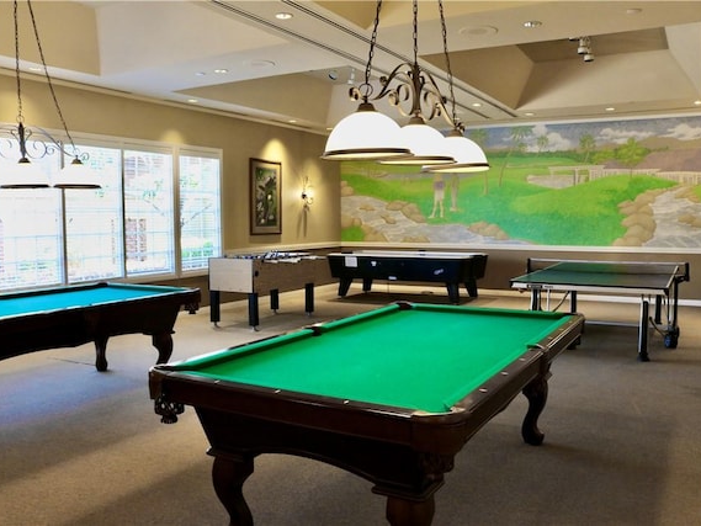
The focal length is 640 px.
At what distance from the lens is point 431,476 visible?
77.9 inches

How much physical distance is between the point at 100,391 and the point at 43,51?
333cm

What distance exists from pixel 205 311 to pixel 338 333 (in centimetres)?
546

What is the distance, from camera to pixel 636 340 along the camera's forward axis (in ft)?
21.6

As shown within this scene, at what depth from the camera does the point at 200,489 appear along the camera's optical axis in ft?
9.96

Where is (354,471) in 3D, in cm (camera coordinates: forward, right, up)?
(211, 1, -68)

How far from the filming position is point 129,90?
7222mm

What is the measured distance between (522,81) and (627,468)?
6.80 meters

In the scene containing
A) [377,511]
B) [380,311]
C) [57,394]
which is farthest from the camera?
[57,394]

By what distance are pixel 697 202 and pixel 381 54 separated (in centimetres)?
574

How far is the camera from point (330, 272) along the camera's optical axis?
33.6 ft

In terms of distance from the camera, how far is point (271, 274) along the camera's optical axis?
7304 mm

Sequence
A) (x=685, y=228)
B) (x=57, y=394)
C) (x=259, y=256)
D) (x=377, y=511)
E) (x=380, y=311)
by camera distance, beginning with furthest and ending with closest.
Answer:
(x=685, y=228) → (x=259, y=256) → (x=57, y=394) → (x=380, y=311) → (x=377, y=511)

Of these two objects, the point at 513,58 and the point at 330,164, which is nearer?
the point at 513,58

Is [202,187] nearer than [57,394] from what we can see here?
No

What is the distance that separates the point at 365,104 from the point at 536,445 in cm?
217

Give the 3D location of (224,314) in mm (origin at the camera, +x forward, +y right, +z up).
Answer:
(8064, -1584, -652)

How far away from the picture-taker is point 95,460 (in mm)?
3406

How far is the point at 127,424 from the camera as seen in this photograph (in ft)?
13.0

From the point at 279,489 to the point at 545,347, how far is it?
4.60 ft

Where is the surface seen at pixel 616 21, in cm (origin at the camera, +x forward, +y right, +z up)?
(491, 202, 184)

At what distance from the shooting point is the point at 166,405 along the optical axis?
2.32 metres

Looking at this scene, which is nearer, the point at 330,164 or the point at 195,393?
the point at 195,393
